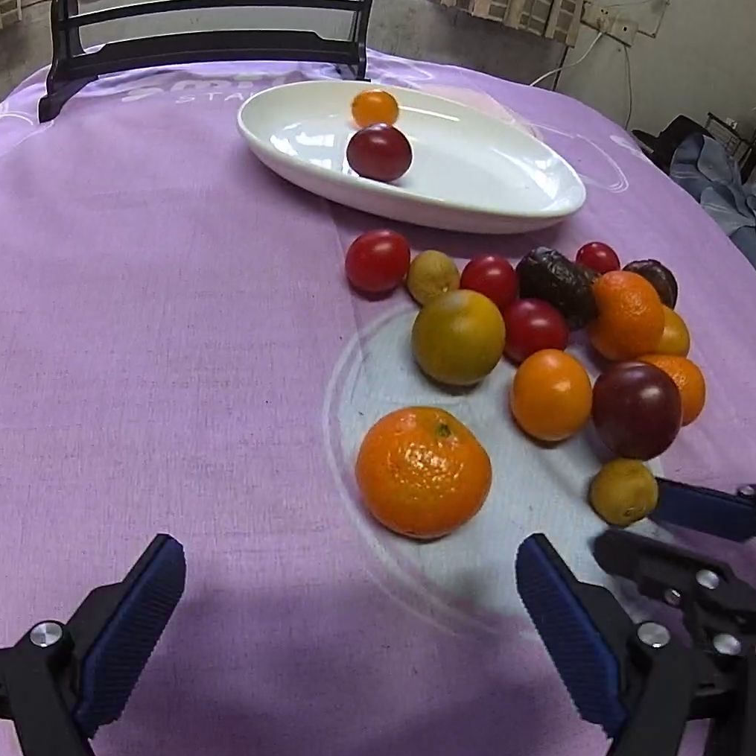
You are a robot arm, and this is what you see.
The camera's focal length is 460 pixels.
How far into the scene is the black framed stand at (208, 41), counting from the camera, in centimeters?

36.6 cm

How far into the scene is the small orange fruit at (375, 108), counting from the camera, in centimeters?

30.2 cm

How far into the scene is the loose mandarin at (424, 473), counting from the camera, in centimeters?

13.1 cm

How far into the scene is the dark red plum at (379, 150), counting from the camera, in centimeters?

24.0 cm

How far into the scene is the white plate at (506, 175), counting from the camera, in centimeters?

31.8 cm

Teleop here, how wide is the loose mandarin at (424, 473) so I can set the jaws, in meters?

0.042 m

